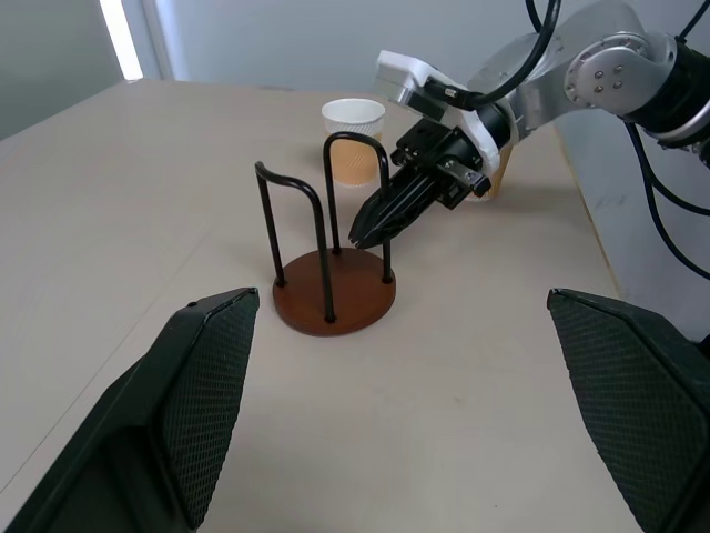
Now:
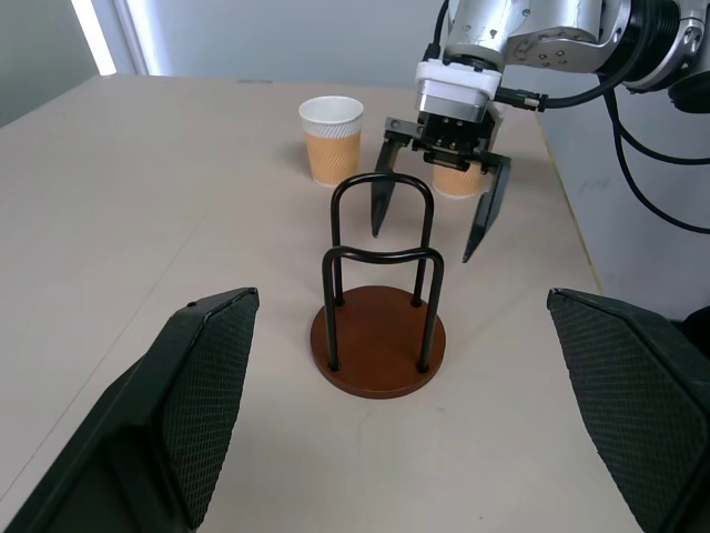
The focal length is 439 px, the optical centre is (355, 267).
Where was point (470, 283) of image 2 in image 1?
[484, 283]
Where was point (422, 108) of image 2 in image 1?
moved
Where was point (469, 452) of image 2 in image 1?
[478, 445]
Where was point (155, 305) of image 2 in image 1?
[171, 291]
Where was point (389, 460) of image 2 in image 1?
[397, 448]
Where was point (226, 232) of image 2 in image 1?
[244, 225]
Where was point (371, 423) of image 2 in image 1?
[379, 412]
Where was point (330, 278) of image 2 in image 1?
moved
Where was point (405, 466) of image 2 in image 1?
[412, 456]
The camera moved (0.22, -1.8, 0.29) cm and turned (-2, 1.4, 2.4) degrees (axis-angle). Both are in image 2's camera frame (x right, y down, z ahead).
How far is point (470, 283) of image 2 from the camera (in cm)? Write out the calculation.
Match in image 1: (484, 283)
Lens distortion: small
Without the rotation = (484, 283) rotated by (2, -1.4, -2.4) degrees = (473, 262)
Shift in y = 262 - 283 = -21 px
Pixels from centre = 262 - 267 = -5 px
Depth = (focal length * move down - pixels from centre * move ahead) / shift = (439 * (-1.8) - (-5) * 0.29) / (-21) = (-790.2 - (-1.45)) / (-21) = -788.75 / (-21) = 37.6 cm
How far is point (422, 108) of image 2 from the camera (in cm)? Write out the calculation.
Match in image 1: it moved, so can't triangulate
Depth ~ 26.8 cm
